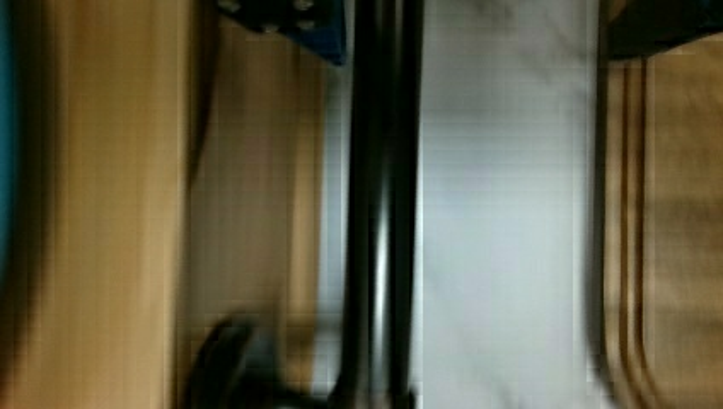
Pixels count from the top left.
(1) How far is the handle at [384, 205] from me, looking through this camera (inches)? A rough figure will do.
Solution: 6 inches.
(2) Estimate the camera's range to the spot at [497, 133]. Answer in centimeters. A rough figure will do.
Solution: Roughly 24 centimeters from the viewpoint.
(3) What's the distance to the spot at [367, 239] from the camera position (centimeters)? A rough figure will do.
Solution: Depth: 15 centimeters.
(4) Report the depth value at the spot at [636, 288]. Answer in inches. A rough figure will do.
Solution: Close to 8 inches.
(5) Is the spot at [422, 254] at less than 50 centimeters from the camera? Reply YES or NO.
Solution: YES
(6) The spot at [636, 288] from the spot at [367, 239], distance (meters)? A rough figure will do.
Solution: My estimate is 0.12 meters.
